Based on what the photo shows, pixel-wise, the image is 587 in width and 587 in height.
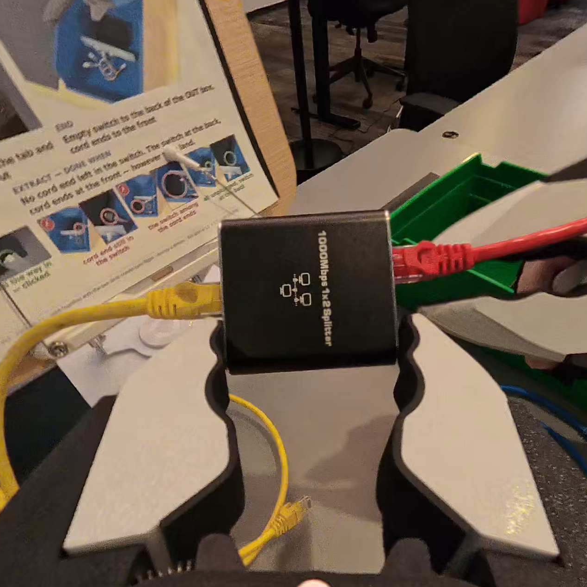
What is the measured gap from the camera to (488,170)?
0.495 metres

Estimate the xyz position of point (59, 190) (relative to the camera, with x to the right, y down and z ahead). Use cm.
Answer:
(-15.6, -6.5, 27.7)

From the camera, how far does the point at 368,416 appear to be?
0.353 m

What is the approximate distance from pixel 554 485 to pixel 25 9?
1.138 ft

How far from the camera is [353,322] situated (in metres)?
0.117

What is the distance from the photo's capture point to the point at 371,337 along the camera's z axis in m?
0.116

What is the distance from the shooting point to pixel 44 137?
10.63 inches

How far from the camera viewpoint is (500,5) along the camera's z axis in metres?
1.295

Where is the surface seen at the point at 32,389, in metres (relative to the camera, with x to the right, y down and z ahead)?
(-0.285, 0.112, 0.421)

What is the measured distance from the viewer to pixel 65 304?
11.02 inches

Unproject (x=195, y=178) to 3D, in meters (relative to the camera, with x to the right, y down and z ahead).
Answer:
(-0.078, -0.089, 0.332)

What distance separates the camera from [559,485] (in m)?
0.062

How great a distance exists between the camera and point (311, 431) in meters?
0.348
